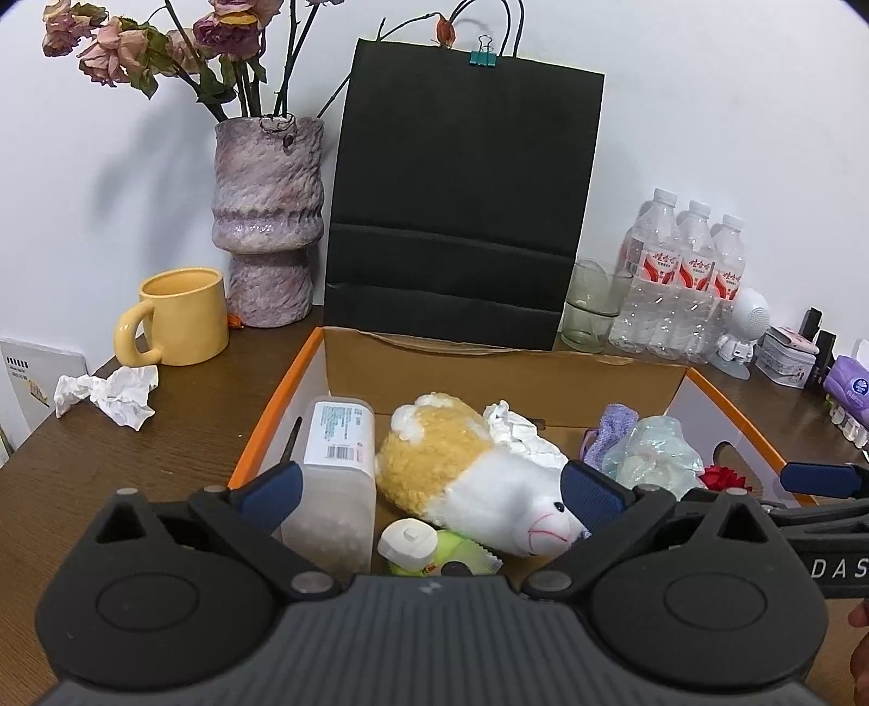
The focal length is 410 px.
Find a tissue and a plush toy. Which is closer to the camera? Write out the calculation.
Tissue: pixel (122, 395), depth: about 27.1 cm
Plush toy: pixel (441, 466), depth: about 19.2 cm
Comparison: 19.2 < 27.1
Closer: plush toy
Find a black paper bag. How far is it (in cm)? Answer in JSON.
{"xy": [463, 175], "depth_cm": 36.3}
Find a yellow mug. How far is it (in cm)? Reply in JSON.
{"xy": [179, 310], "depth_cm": 32.7}
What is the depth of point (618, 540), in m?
0.070
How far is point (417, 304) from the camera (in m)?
0.421
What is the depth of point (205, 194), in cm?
47.0
